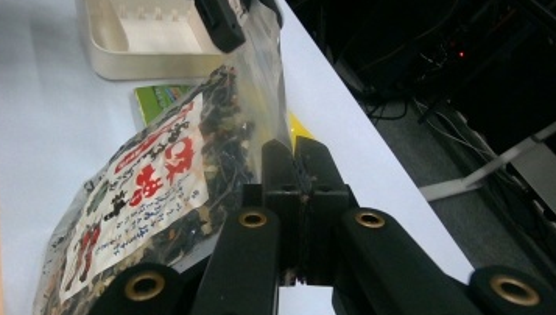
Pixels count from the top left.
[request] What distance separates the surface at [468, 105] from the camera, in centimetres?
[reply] 212.6 centimetres
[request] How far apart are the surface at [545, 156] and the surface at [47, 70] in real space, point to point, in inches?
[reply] 70.4 inches
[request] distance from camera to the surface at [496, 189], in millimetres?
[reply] 1845 millimetres
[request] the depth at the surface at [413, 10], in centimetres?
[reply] 142.3 centimetres
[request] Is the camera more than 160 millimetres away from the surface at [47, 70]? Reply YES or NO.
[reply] YES
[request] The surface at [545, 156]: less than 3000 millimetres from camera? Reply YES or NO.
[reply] YES
